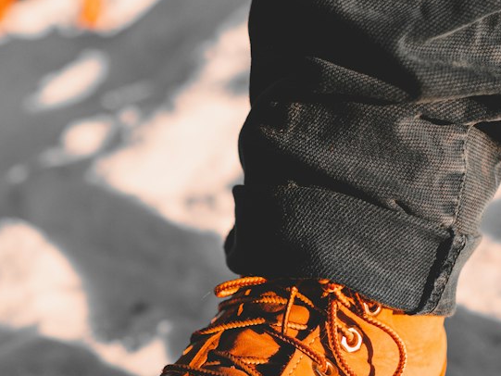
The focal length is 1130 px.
**How far is the rolled pant cuff at (347, 245) from where the picture was taken? Report lengths in centimetres. Digits only.**
70.7

